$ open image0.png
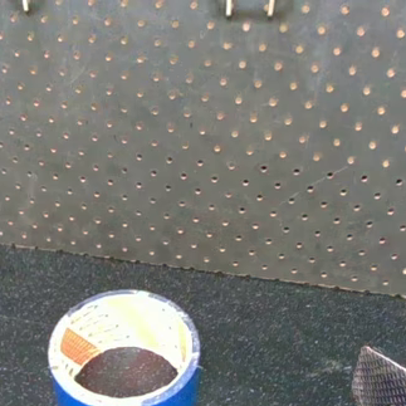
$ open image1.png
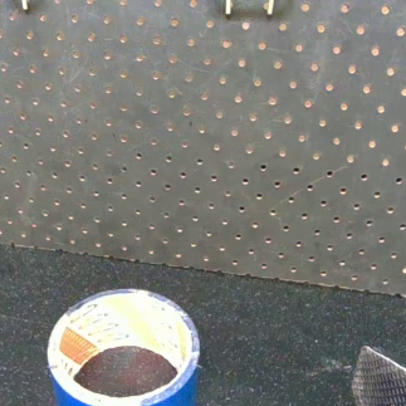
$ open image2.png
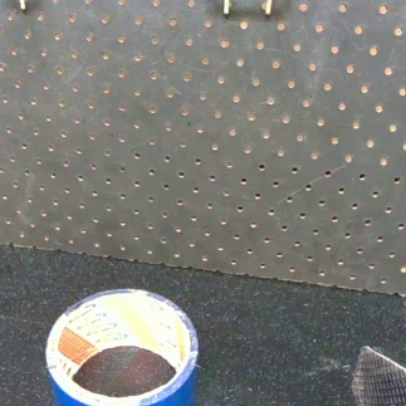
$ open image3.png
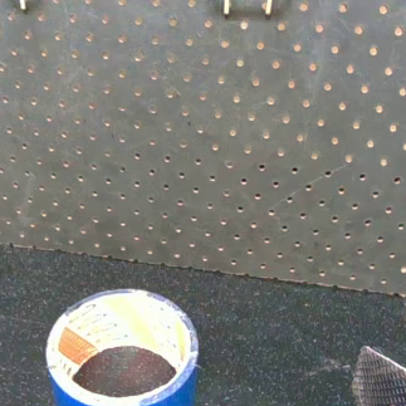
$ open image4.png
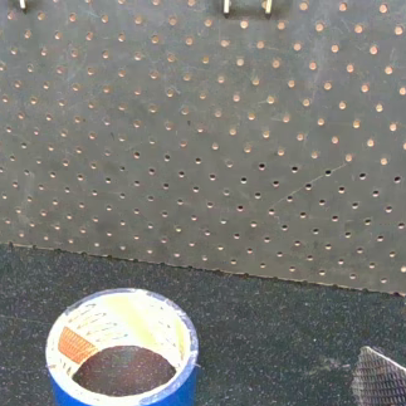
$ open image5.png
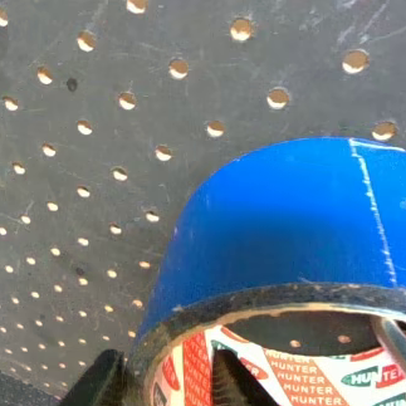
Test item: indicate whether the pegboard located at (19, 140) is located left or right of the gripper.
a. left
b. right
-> a. left
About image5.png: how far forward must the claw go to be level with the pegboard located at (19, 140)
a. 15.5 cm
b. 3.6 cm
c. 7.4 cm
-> c. 7.4 cm
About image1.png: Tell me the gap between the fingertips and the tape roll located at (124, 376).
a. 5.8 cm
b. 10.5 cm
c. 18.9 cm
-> c. 18.9 cm
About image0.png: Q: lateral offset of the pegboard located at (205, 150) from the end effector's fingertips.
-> right by 1.4 cm
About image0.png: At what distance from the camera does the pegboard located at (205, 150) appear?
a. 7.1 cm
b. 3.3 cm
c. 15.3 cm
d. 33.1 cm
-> d. 33.1 cm
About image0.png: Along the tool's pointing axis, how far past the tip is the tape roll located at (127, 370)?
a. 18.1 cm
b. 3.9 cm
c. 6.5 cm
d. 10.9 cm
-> d. 10.9 cm
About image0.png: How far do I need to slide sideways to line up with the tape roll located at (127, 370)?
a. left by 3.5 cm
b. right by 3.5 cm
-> a. left by 3.5 cm
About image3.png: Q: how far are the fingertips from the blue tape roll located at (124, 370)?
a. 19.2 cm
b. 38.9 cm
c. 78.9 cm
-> a. 19.2 cm
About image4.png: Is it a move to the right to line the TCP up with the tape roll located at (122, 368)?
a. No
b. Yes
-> a. No
